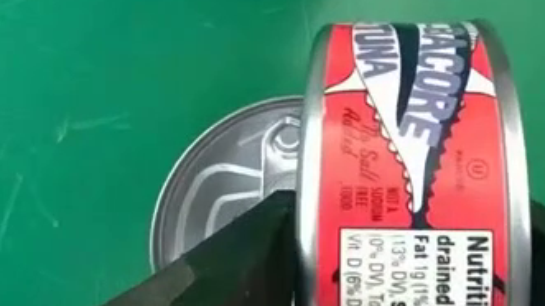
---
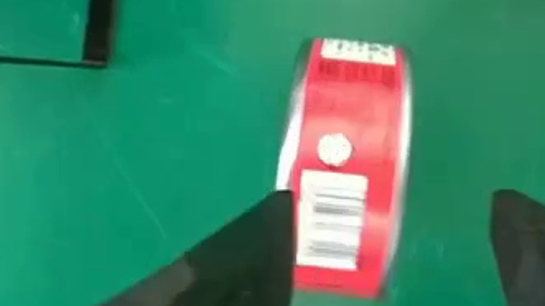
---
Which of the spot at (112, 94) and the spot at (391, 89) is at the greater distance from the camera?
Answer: spot at (112, 94)
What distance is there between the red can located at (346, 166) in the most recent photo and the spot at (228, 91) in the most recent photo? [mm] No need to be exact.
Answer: 98
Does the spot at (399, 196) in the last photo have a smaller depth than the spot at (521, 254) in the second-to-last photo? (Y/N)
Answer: N
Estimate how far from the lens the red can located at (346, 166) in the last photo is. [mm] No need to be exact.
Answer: 138
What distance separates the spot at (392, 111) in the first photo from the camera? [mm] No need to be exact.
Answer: 79
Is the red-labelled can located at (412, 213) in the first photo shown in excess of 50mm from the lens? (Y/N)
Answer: Y
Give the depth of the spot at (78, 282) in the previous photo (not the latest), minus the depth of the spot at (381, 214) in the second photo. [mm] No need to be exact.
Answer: 52
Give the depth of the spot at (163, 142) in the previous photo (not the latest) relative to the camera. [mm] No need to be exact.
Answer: 187
